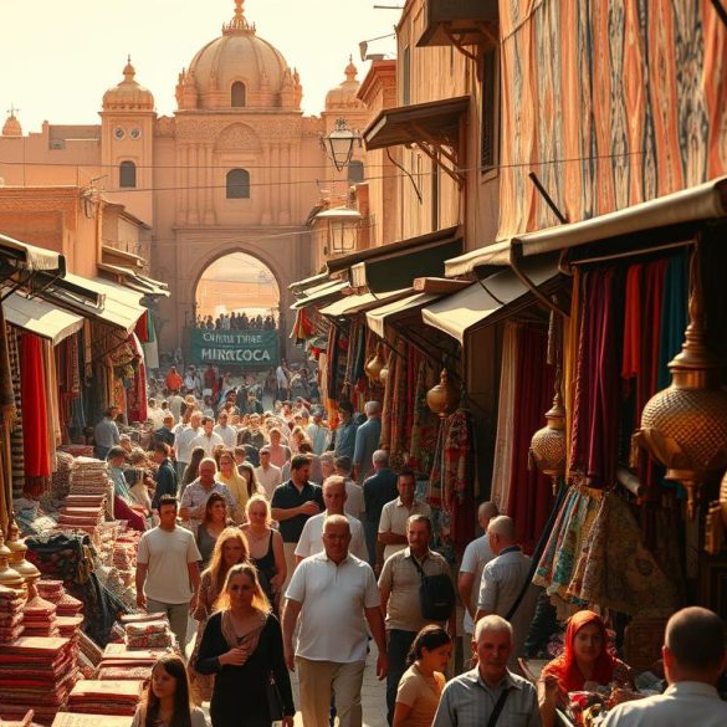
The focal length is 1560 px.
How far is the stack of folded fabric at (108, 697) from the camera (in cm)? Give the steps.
Edges: (69, 695), (140, 698)
True span ≈ 31.3 cm
Span in pixels = √((140 - 69)² + (698 - 695)²) = 71 px
Depth = focal length × true span / span in pixels = 1560 × 31.3 / 71 = 687.7 cm
